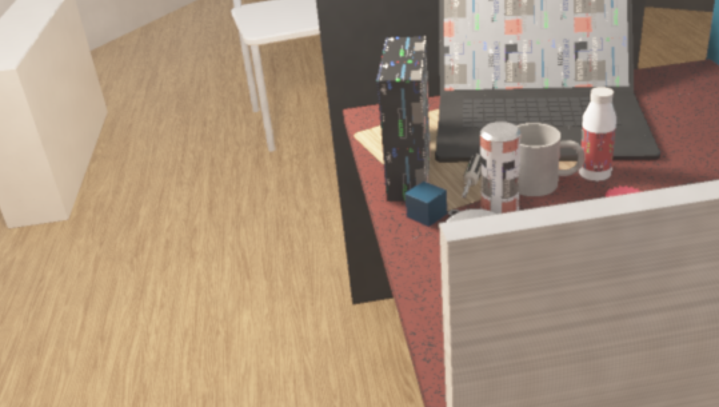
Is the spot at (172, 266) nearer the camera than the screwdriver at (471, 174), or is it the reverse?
the screwdriver at (471, 174)
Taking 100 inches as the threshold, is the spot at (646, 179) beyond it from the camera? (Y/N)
N
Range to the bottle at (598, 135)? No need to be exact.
about 42 inches
